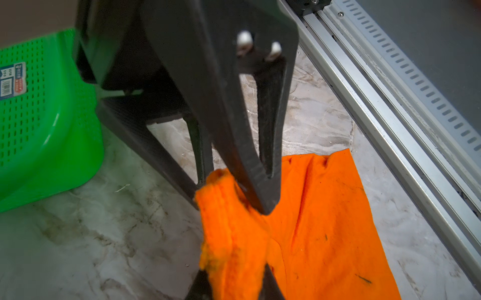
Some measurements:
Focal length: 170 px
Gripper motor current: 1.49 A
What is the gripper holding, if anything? The gripper is pinching a piece of bright orange cloth.
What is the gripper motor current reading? 1.49 A
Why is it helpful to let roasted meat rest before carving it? Resting helps the meat keep more of its juices when it is cut.
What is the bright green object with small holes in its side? A plastic basket
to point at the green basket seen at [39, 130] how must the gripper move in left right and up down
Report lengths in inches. Left 5.5 in, up 1.9 in
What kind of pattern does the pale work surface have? The surface has a marble-like pattern with greyish-brown veins.
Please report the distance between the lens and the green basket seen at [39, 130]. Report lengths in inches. Approximately 4.7 in
